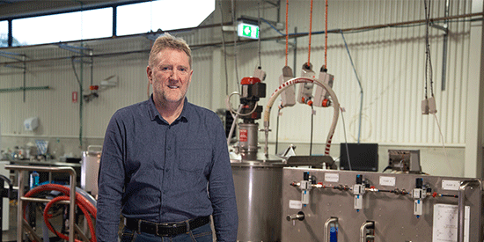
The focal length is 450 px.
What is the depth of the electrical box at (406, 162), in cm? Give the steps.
Opposite edges: (388, 161), (420, 161)
Actual size ~ 37.7 cm
Size in the image = 420 - 388 = 32 px
Depth = focal length * actual size / size in the image = 450 * 37.7 / 32 = 530.2 cm
